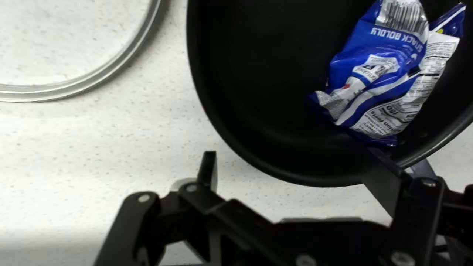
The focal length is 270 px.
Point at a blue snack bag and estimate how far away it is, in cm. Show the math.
Location: (388, 65)
Edges: (351, 34), (433, 85)
Size in pixels = sqrt((433 - 351)^2 + (85 - 34)^2) = 97 px
True size: about 8.4 cm
Depth = focal length * true size / size in pixels = 270 * 8.4 / 97 = 23.4 cm
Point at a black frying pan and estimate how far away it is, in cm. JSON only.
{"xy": [265, 43], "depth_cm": 24.8}
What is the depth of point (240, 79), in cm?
25.9
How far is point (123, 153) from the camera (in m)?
0.292
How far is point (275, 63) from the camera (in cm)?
25.8
